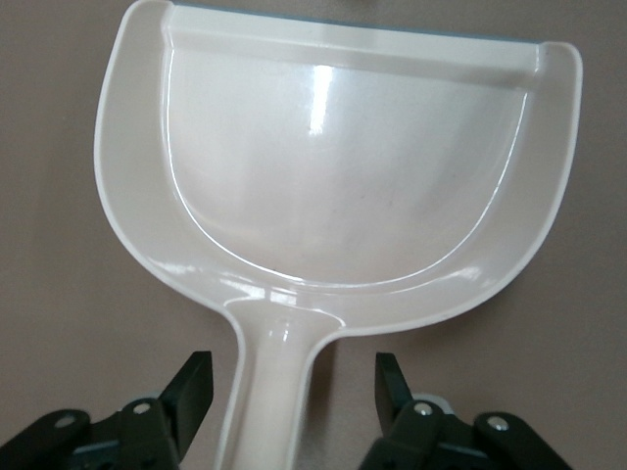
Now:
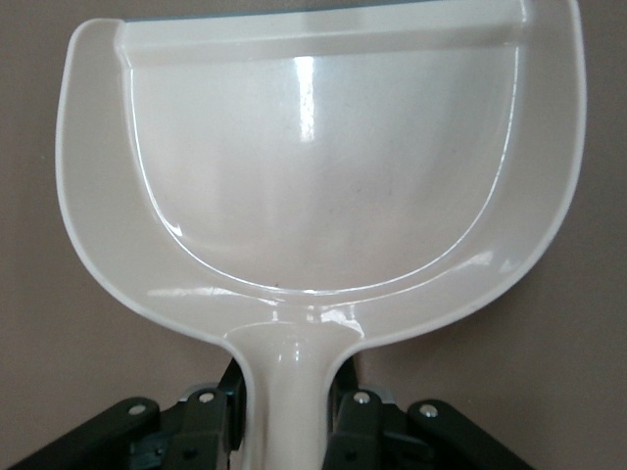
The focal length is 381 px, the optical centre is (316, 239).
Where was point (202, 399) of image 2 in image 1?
on the gripper
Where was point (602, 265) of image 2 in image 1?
[557, 287]
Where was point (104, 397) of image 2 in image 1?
[93, 348]
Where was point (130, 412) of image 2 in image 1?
on the gripper
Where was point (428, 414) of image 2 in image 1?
on the gripper
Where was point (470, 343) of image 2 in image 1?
[432, 341]
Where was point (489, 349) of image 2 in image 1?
[448, 348]
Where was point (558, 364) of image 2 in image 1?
[507, 369]
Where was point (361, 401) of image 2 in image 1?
on the gripper
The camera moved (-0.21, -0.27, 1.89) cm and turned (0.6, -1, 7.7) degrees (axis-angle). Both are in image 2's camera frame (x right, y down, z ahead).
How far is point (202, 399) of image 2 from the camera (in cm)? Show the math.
Same point in image 1: it moves with the camera, so can't triangulate
Estimated depth ≈ 11.7 cm
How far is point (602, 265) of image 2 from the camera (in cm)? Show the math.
Same point in image 1: (557, 287)
Lens distortion: small
Without the rotation = (557, 287) rotated by (-0.6, 1, -7.7) degrees = (571, 258)
Parallax in x = 571 - 602 = -31 px
Pixels from centre = 571 - 316 = 255 px
Depth = (focal length · move right - pixels from centre · move ahead) / parallax = (381 · (-0.21) - 255 · 1.89) / (-31) = (-80.01 - 481.95) / (-31) = -561.96 / (-31) = 18.1 cm
